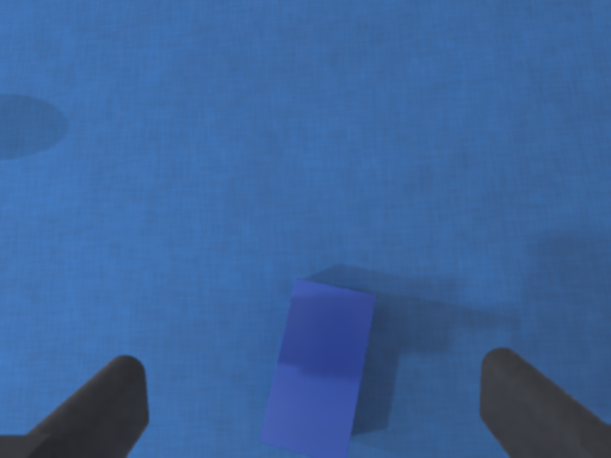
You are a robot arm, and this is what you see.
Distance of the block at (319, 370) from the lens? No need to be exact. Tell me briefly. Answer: In this image, the depth of the block at (319, 370) is roughly 0.14 m.
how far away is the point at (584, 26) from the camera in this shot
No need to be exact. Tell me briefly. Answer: The estimated depth of the point at (584, 26) from the camera is 0.18 m.
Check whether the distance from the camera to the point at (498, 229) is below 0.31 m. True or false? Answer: true
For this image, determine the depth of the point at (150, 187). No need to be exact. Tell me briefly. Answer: The depth of the point at (150, 187) is 0.19 m.
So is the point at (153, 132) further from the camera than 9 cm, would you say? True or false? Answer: true
